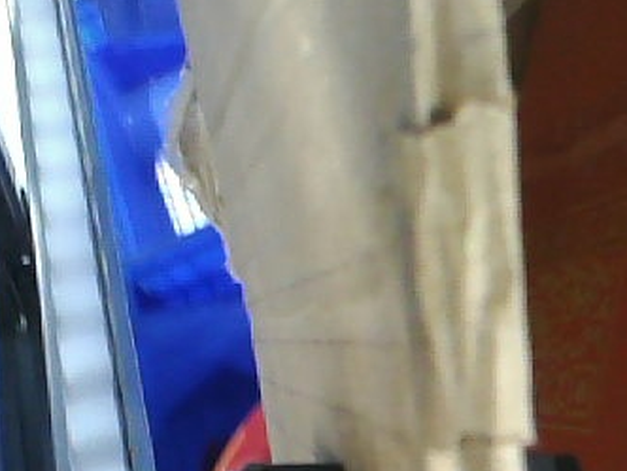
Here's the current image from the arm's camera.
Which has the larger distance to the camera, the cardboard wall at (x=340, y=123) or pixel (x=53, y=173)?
pixel (x=53, y=173)
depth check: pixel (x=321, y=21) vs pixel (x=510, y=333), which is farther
pixel (x=321, y=21)
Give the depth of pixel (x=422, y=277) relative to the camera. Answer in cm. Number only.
7.5
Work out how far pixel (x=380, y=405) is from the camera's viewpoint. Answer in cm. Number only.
8.7
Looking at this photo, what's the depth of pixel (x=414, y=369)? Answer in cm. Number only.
7.7
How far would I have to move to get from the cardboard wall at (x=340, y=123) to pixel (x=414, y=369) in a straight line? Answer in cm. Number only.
2.9
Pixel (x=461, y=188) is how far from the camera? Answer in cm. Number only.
7.2
